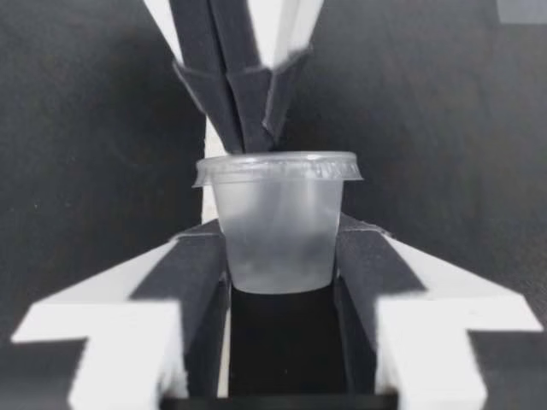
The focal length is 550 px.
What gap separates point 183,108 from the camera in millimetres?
168

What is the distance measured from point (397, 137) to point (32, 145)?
111mm

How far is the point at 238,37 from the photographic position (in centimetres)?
10.1

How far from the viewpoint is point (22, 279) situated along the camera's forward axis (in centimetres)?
15.3

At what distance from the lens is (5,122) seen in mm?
165

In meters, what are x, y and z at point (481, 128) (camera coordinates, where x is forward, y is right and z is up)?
(0.169, 0.059, 0.023)

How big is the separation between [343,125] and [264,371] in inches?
3.00

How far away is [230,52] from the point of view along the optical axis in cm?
10.3

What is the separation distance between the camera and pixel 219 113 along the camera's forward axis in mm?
115

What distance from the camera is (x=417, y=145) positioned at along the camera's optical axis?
0.167 meters

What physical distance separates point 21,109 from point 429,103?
0.126 metres

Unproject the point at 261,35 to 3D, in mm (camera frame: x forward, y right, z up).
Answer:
(101, -5, 31)

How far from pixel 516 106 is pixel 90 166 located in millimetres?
133

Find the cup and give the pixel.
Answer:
[278,227]

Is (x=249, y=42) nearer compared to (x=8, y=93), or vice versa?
(x=249, y=42)

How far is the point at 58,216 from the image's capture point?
6.22 inches

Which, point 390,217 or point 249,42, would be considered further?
point 390,217

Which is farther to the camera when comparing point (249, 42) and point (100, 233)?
point (100, 233)
